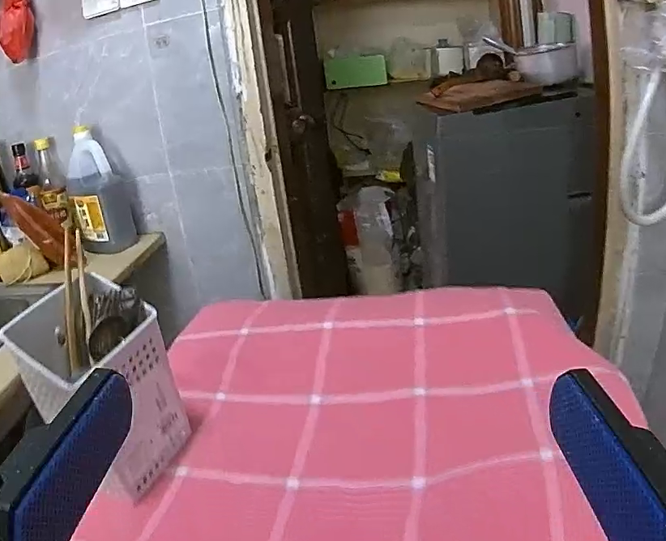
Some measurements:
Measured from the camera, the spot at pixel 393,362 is 50cm away.
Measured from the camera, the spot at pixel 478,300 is 57cm away.
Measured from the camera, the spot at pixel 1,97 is 89cm away.
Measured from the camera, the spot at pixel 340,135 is 218cm away.
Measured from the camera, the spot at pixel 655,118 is 74cm away.
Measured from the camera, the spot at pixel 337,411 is 46cm away.
